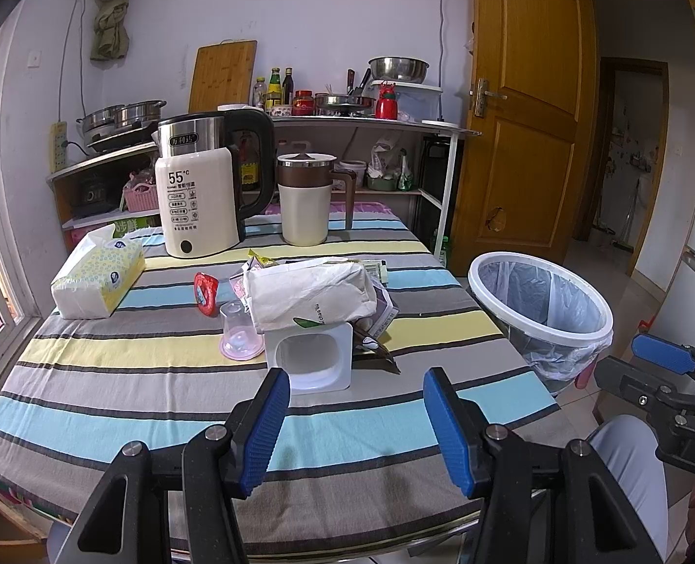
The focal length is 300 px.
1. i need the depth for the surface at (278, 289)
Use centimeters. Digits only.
19.2
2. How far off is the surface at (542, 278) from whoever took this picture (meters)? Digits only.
0.464
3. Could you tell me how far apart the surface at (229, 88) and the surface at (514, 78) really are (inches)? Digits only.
51.0
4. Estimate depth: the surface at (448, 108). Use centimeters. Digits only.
132.5
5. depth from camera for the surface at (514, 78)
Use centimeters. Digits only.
95.6
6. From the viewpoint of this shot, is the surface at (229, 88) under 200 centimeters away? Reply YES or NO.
YES.
